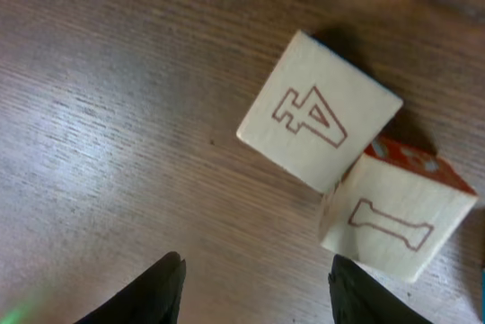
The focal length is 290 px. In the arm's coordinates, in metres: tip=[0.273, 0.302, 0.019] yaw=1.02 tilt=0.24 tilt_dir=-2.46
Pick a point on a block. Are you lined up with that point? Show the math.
Block: at (322, 109)
Spot straight below the gripper: (270, 222)
Gap right in the picture ≈ 0.017 m
Gap up in the picture ≈ 0.053 m
Picture right, in the arm's axes = (cos(yaw), sin(yaw)) = (cos(1.02), sin(1.02)) = (0.523, 0.852)
Picture up, in the arm's axes = (-sin(yaw), cos(yaw)) = (-0.852, 0.523)
Move = gap right × picture right + gap up × picture up = 0.017 × (0.523, 0.852) + 0.053 × (-0.852, 0.523) = (-0.036, 0.042) m
Goal = tip + move = (0.273, 0.302) + (-0.036, 0.042) = (0.237, 0.344) m
Distance to move = √((-0.036)² + 0.042²) = 0.055 m
Lined up (within 0.02 m)? 0.055 ≥ 0.02, so no
